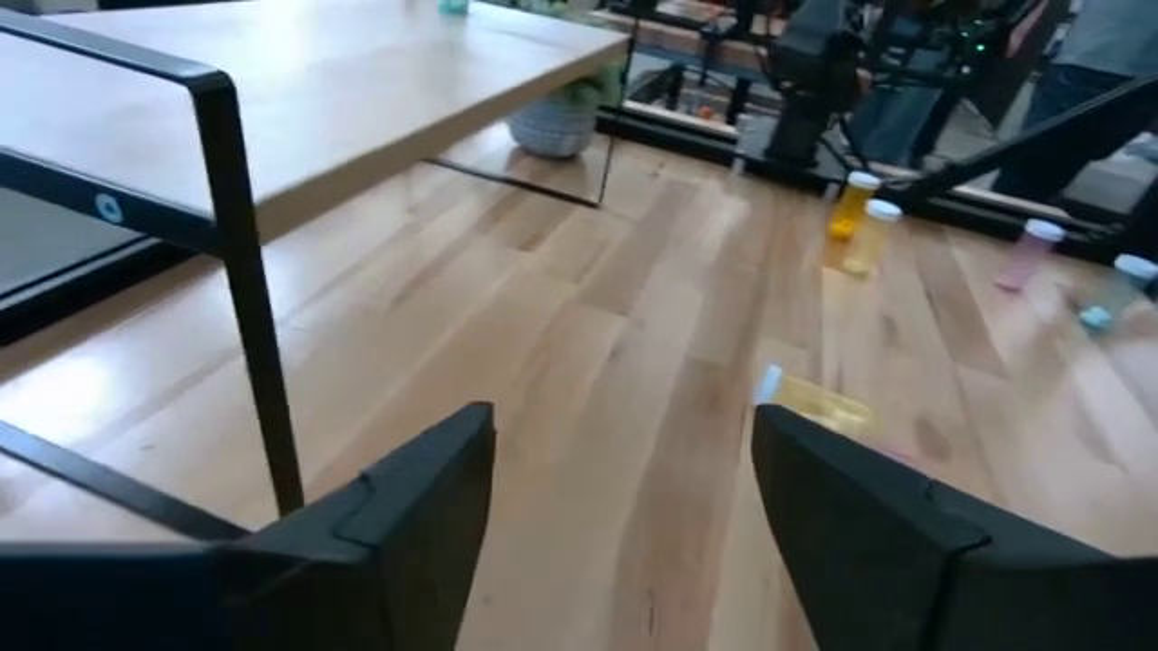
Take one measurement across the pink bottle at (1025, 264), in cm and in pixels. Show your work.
Real size ≈ 6.5 cm
Edge pixels: (1011, 290), (1048, 222)
Size in the image = √((1048 − 1011)² + (290 − 222)²) = 77 px
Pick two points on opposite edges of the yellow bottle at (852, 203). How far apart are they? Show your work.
Real size ≈ 6.3 cm
Edge pixels: (836, 237), (867, 174)
Size in the image = √((867 − 836)² + (237 − 174)²) = 70 px
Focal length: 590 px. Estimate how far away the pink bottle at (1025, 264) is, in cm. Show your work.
Depth = focal length × real size / size in the image = 590 × 6.5 / 77 = 49.8 cm
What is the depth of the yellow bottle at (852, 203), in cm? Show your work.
Depth = focal length × real size / size in the image = 590 × 6.3 / 70 = 53.1 cm
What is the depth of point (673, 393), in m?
0.345
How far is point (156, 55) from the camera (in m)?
0.127
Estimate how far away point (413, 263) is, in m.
0.415
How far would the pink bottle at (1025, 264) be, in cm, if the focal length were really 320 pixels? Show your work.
Depth = focal length × real size / size in the image = 320 × 6.5 / 77 = 27.0 cm
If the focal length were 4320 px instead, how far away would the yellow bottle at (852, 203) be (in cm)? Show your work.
Depth = focal length × real size / size in the image = 4320 × 6.3 / 70 = 388.8 cm
